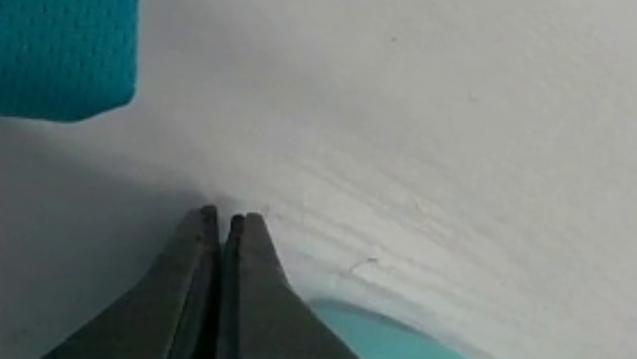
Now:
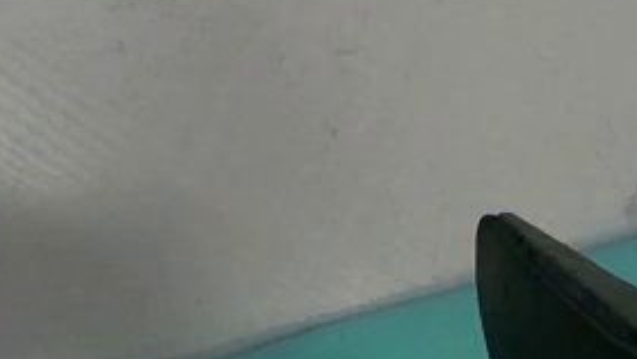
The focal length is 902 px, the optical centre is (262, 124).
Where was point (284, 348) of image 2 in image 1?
out of view
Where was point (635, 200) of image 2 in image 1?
out of view
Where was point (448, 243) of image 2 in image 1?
out of view
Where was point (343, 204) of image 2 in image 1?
out of view
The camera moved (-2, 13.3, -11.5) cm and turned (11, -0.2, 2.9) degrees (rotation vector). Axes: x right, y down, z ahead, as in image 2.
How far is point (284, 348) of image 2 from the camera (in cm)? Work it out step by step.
In image 1: out of view, so can't triangulate
Estimated depth ≈ 25.3 cm
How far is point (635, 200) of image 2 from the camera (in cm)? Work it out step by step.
In image 1: out of view, so can't triangulate
Estimated depth ≈ 32.0 cm
